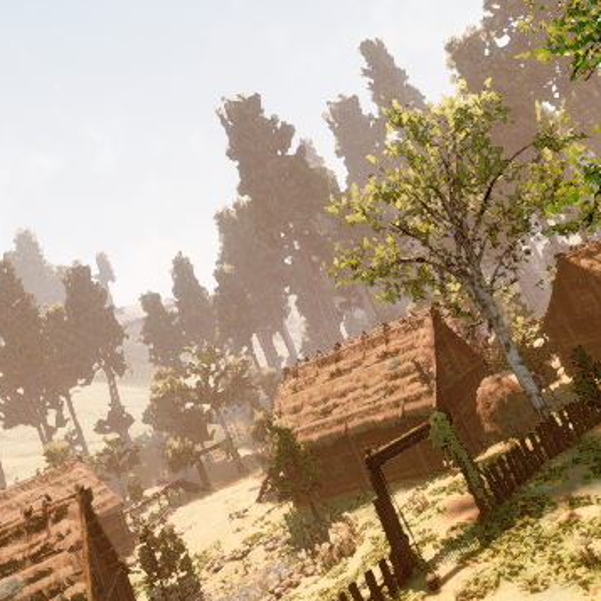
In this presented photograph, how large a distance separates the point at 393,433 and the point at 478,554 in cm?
1439

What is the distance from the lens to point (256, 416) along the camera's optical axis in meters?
53.0

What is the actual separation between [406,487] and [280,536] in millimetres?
8739

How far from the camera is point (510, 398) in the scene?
28222mm

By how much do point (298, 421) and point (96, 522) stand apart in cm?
1464

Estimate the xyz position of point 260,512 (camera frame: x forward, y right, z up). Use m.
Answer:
(37.97, -2.72, -13.90)

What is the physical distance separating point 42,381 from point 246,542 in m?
55.3

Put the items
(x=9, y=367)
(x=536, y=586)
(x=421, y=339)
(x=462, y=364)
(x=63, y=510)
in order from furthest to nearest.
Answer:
(x=9, y=367) > (x=462, y=364) > (x=421, y=339) > (x=63, y=510) > (x=536, y=586)

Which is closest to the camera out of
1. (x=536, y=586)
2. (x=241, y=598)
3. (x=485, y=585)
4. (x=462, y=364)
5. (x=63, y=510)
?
(x=536, y=586)

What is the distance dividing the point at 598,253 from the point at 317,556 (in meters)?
26.1

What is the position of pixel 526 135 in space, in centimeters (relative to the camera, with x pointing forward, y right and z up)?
(7763, 3332, 2462)

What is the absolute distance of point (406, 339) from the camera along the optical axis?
33100 millimetres

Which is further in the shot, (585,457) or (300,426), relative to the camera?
(300,426)

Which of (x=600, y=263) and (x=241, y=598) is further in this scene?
(x=600, y=263)

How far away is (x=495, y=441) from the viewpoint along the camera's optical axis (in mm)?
28301

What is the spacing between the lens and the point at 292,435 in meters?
35.8

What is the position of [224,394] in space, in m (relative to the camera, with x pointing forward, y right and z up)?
(65.00, -8.93, -10.69)

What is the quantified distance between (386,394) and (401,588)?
49.7 ft

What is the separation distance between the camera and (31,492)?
4192 centimetres

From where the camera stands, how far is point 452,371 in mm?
33277

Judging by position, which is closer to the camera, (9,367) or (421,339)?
(421,339)

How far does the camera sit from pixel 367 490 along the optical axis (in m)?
32.5

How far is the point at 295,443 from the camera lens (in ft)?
110
